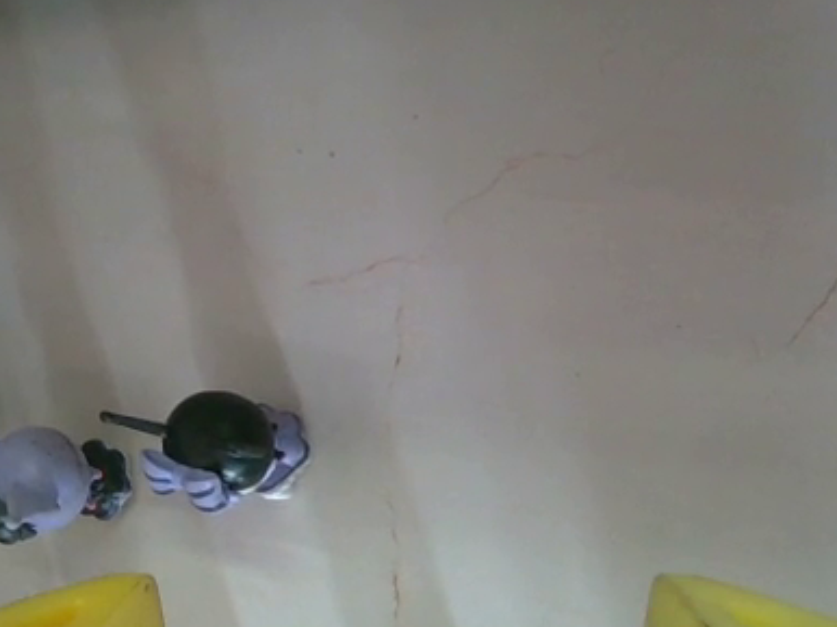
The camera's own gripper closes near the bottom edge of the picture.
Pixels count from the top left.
Exercise: find the lateral displacement from the fingertips to the dark figurine at (42, 480). Round it.

Left by 5 in.

fingertips to the dark figurine at (42, 480), forward component along the gripper's pointing direction only? Round it.

Approx. 6 in.

